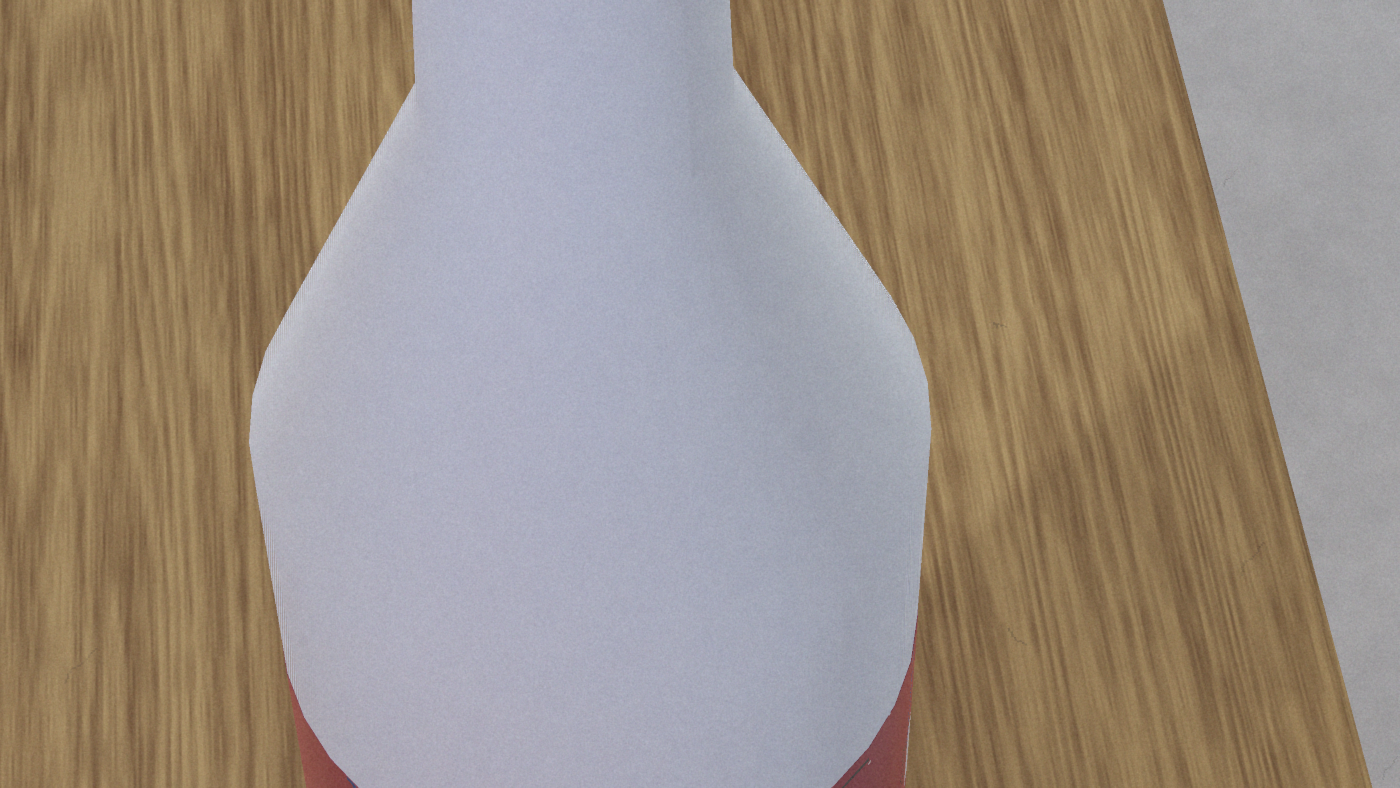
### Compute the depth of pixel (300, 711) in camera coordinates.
413 mm

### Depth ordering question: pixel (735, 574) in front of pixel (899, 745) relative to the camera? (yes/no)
yes

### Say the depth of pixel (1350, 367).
1591 mm

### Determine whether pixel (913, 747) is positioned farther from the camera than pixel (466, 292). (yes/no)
yes

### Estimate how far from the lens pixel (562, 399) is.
354 mm

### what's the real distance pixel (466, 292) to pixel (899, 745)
102 mm

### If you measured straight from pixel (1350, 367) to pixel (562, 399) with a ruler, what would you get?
1275 mm

